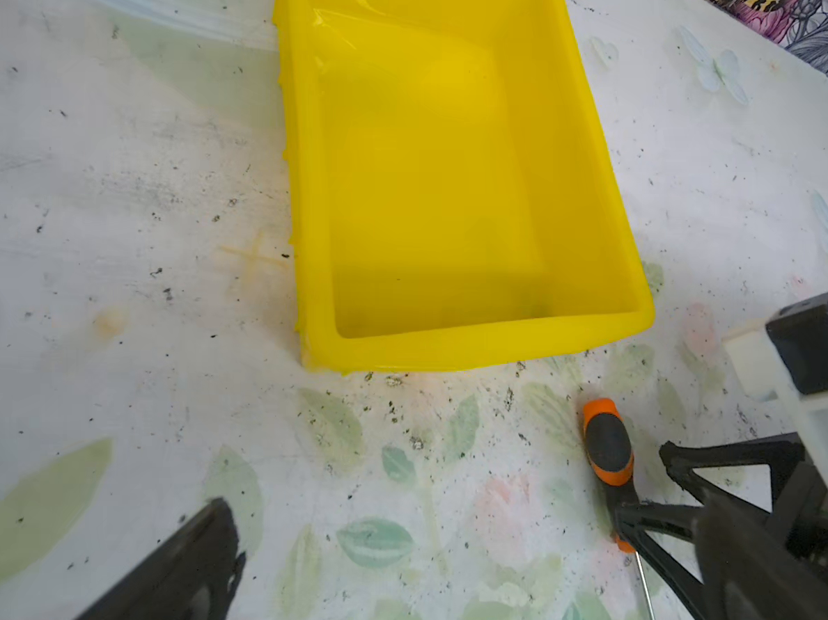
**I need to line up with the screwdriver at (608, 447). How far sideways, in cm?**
right 8.3cm

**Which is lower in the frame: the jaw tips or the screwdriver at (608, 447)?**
the jaw tips

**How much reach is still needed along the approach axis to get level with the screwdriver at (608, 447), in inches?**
approx. 5.4in

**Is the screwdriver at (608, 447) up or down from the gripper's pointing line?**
down

